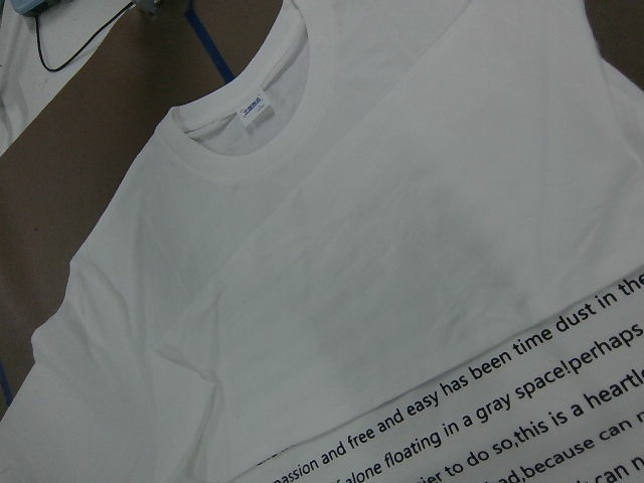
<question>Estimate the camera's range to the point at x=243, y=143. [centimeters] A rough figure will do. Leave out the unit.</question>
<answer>41</answer>
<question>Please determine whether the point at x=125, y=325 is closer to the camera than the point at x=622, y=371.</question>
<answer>no</answer>
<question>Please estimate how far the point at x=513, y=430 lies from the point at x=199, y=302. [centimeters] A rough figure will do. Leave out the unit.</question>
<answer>26</answer>
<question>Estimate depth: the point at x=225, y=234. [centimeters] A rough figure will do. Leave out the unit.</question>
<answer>41</answer>
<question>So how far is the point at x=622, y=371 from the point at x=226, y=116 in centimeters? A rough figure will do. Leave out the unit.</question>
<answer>35</answer>
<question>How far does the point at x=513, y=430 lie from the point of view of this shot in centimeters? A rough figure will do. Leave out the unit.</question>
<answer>29</answer>
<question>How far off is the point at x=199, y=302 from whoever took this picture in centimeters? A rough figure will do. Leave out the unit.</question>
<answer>41</answer>
